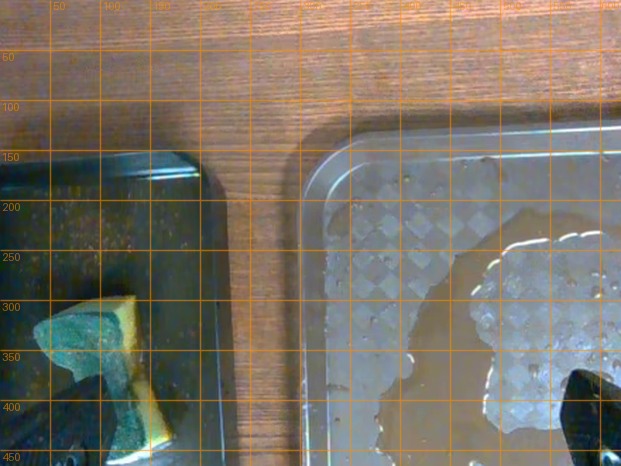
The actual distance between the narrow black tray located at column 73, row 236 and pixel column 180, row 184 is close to 80 mm.
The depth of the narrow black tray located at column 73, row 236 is 311 mm.
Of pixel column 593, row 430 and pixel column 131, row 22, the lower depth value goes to pixel column 593, row 430.
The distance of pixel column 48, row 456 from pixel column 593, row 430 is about 95 mm.
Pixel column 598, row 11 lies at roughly 257 mm from the camera.
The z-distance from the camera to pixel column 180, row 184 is 298 mm.
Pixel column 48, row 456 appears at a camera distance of 80 mm.
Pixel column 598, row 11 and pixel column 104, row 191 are 325 mm apart.
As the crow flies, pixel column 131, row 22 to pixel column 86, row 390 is 286 mm.
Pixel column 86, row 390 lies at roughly 91 mm from the camera.
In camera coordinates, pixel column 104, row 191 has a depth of 308 mm.
